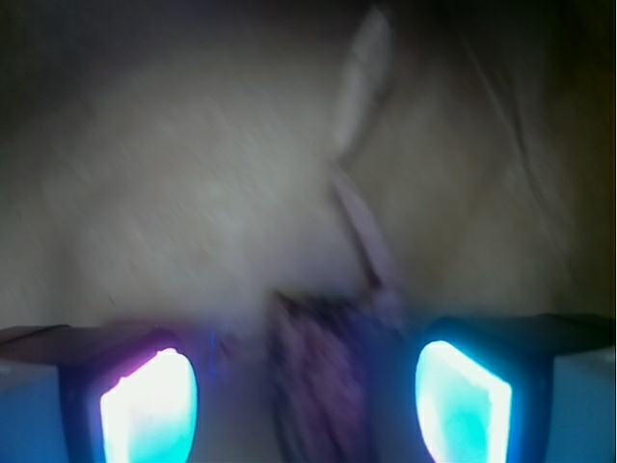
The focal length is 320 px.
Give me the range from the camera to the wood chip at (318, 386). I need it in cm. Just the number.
8

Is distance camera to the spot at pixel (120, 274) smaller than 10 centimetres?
Yes.

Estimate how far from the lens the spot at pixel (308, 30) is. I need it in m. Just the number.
0.08

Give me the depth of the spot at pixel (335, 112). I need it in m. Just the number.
0.08

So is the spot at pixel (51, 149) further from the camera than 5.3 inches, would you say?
No.

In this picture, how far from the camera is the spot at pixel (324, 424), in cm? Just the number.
8

